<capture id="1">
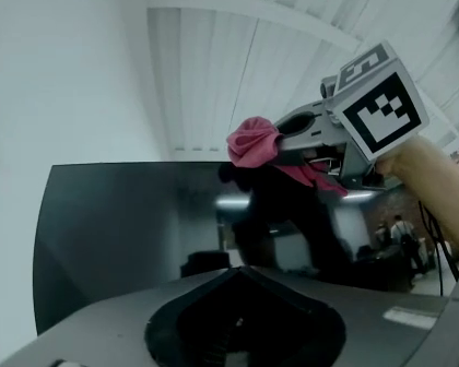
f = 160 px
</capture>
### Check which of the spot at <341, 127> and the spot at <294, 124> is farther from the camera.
the spot at <294, 124>

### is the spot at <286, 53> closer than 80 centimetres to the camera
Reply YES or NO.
NO

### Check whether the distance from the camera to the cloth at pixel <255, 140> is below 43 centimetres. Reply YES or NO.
YES

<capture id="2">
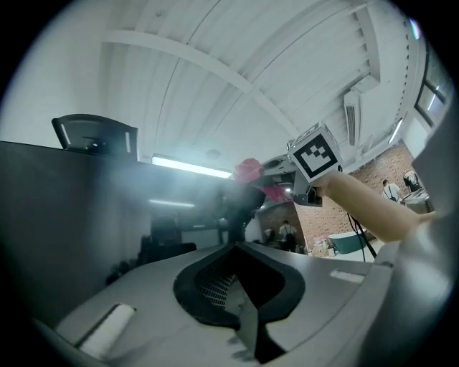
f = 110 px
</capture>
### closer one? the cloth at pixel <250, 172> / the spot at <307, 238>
the cloth at pixel <250, 172>

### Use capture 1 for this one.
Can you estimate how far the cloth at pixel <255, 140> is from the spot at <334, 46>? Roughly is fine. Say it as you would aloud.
one hundred fifty-five centimetres

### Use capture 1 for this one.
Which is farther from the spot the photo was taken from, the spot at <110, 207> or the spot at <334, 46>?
the spot at <334, 46>

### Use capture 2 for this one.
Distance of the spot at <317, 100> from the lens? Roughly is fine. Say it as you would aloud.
one hundred four centimetres

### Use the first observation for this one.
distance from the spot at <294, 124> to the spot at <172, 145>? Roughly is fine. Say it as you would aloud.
two hundred three centimetres

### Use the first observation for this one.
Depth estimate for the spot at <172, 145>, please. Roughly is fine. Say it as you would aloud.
two hundred two centimetres

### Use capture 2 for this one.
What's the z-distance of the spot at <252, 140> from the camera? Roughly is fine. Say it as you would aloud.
one hundred sixty-nine centimetres

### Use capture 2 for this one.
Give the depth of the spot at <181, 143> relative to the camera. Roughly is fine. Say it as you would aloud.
one hundred fifty centimetres

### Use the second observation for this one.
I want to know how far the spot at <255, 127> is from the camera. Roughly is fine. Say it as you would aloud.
one hundred forty-five centimetres

